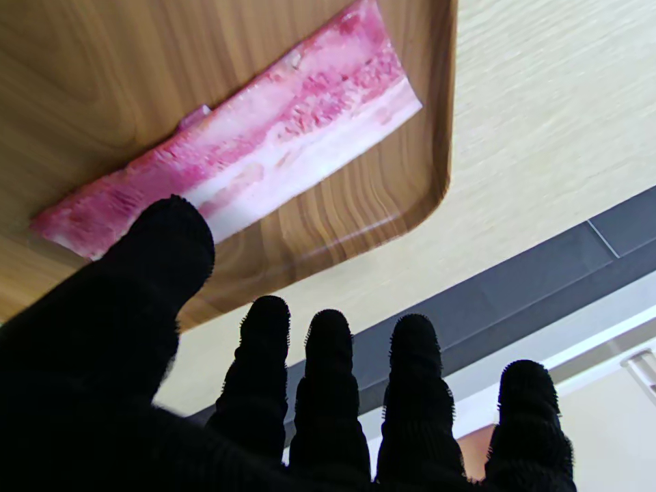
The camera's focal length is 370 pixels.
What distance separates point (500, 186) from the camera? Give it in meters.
Approximately 0.254 meters.
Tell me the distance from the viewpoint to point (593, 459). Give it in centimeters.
Point (593, 459) sits about 30.4 centimeters away.
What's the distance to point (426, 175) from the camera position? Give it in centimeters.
Around 21.0 centimeters.
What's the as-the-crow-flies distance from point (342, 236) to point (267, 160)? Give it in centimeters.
They're about 8.6 centimeters apart.
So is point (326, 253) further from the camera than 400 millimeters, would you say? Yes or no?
No.
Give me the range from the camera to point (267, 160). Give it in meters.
Roughly 0.154 meters.
